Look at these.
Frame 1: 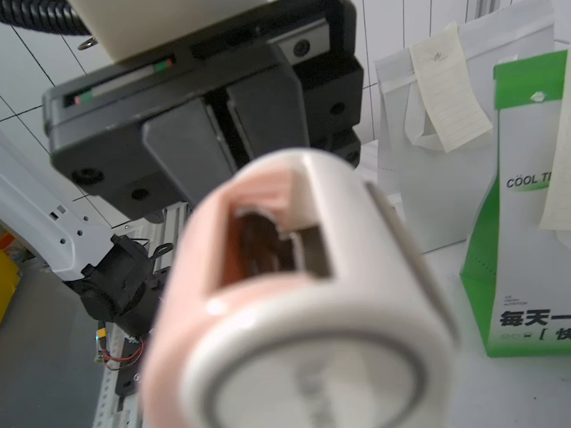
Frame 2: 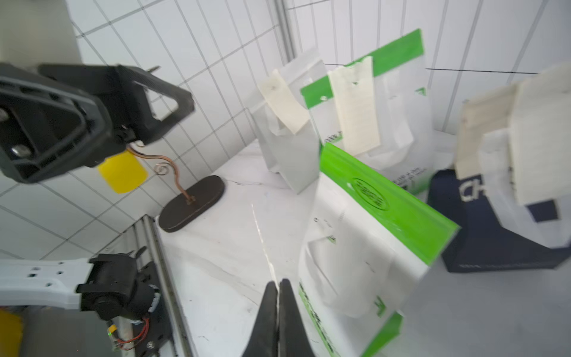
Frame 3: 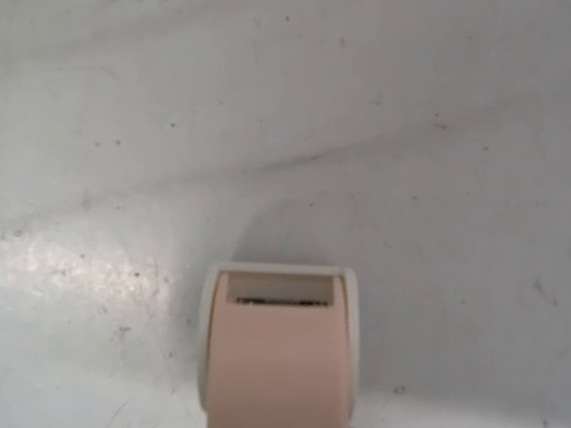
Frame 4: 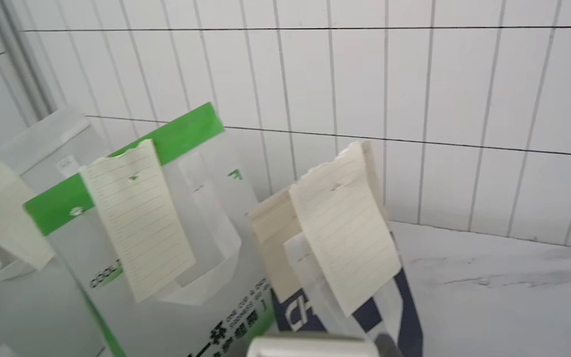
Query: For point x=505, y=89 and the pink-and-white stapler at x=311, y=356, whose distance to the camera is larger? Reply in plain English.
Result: Point x=505, y=89 is the more distant one.
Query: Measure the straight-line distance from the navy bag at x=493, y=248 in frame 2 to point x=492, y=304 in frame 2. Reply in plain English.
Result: Close to 8.7cm.
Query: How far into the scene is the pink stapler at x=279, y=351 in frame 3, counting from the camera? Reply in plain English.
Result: Its depth is about 9.1cm.
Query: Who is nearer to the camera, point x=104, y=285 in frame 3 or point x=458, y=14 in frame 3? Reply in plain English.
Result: Looks like point x=458, y=14 in frame 3.
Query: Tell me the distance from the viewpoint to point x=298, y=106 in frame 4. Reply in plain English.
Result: Looks like 59.8cm.
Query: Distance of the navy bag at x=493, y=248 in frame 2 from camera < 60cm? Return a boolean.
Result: true
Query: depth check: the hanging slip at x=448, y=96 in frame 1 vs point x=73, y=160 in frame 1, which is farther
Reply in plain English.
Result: The hanging slip at x=448, y=96 in frame 1 sits farther back.
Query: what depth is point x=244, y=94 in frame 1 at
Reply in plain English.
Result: About 9.3cm from the camera.
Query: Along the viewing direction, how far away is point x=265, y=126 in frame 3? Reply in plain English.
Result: 10.2cm or so.
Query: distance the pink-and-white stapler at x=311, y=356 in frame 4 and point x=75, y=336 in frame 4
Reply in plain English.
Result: Roughly 50.8cm in a straight line.
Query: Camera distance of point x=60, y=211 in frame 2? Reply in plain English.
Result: 52.7cm, roughly.
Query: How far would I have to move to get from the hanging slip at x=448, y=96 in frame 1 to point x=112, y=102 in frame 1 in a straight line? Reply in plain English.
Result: They're about 39.8cm apart.
